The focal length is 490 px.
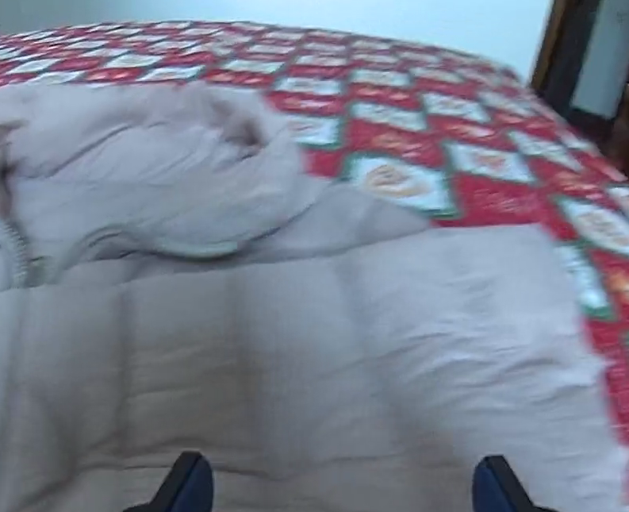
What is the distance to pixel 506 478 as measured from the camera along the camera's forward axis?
88 mm

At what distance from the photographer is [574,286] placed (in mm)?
286

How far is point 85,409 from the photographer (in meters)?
0.15

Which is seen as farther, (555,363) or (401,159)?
(401,159)

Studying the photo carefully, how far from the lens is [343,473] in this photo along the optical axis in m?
0.14

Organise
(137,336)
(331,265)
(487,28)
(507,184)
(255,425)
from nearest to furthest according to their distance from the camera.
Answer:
(255,425)
(137,336)
(331,265)
(507,184)
(487,28)

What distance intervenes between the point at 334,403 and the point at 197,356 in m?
0.05

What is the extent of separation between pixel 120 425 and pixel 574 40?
4134mm

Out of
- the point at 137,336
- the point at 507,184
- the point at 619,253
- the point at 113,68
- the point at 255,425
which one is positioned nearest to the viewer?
the point at 255,425

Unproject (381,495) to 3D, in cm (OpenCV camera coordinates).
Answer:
(1.9, 6.9, 12.8)

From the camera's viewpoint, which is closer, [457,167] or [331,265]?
[331,265]

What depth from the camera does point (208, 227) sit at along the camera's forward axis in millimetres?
232

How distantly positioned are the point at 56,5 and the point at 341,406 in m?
2.45

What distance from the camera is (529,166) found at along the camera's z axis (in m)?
0.46

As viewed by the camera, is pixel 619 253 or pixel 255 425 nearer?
pixel 255 425

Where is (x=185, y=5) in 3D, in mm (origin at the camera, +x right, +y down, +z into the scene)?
(-568, -1126, 1897)

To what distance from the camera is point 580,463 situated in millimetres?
132

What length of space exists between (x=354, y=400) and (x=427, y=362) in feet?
0.09

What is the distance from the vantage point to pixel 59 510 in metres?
0.11

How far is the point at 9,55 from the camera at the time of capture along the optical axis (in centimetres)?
81.7

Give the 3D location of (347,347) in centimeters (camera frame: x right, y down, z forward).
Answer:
(1.2, 3.2, 16.8)

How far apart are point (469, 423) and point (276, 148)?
0.19 meters
